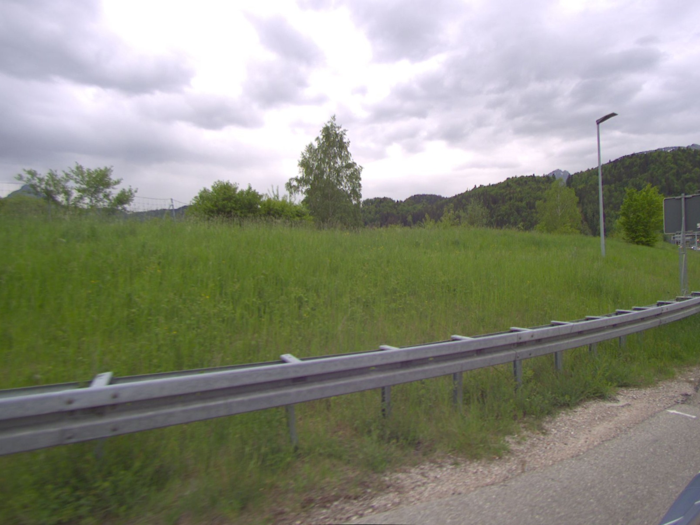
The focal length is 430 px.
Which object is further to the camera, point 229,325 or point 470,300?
point 470,300

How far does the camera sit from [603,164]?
58.6 feet

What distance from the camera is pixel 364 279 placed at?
7866 mm

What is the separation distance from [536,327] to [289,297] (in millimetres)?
4318

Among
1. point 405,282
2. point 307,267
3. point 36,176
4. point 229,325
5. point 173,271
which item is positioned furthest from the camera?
point 36,176

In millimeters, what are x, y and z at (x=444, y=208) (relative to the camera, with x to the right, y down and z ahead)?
(7853, -4340, 35725)

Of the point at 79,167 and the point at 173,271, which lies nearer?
the point at 173,271

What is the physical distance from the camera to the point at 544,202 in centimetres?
5333

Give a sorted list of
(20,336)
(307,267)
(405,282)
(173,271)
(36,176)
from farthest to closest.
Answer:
(36,176) > (405,282) > (307,267) > (173,271) > (20,336)

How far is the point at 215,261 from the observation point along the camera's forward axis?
743cm

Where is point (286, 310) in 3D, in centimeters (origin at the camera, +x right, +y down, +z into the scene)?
(-87, 64, 602)

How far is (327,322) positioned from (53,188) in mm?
10642

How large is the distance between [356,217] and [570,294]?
103 feet

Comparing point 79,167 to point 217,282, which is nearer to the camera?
point 217,282

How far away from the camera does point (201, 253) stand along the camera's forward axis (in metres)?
7.58

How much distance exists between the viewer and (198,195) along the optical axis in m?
18.2

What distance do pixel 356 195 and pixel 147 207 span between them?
29.4m

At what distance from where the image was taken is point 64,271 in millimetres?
6418

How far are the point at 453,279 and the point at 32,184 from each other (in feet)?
38.4

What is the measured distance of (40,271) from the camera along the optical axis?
19.4ft

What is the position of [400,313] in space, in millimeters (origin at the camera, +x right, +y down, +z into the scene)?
(846, 815, 7236)

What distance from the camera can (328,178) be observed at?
3783 centimetres

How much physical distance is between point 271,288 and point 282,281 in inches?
25.9
